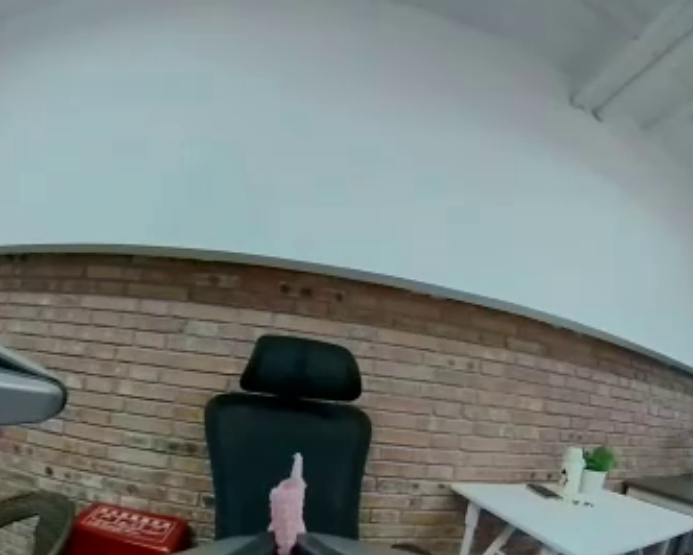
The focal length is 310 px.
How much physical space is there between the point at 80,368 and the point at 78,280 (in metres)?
0.36

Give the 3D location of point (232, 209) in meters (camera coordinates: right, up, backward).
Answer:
(-0.383, 0.248, -1.077)

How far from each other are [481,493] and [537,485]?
17.15 inches

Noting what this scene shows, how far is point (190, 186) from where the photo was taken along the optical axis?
1068 millimetres

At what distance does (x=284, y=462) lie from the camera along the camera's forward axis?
0.83 meters

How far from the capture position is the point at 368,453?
1.05 meters

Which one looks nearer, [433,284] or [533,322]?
[433,284]

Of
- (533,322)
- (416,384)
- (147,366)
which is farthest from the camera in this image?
(533,322)

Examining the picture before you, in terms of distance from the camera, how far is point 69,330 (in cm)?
93.9

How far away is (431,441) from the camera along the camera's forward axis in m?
1.14

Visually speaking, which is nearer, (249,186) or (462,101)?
(249,186)

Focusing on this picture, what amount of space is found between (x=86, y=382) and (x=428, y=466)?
54.94 inches

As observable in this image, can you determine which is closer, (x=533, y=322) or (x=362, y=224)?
(x=362, y=224)

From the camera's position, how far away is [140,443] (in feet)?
2.84

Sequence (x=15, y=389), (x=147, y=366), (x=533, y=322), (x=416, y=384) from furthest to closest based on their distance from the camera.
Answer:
(x=533, y=322) > (x=416, y=384) > (x=147, y=366) > (x=15, y=389)

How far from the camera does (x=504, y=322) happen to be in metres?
1.42

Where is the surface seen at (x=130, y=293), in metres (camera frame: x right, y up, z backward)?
(-0.816, -0.018, -1.047)

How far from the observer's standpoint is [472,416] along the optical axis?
48.07 inches

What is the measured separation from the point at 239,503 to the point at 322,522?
27.4cm

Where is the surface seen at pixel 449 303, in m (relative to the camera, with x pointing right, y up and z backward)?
(0.441, -0.099, -1.361)

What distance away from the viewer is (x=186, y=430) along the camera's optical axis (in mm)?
925

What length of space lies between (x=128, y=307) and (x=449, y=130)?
1.57m

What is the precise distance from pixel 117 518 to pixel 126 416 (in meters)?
0.38
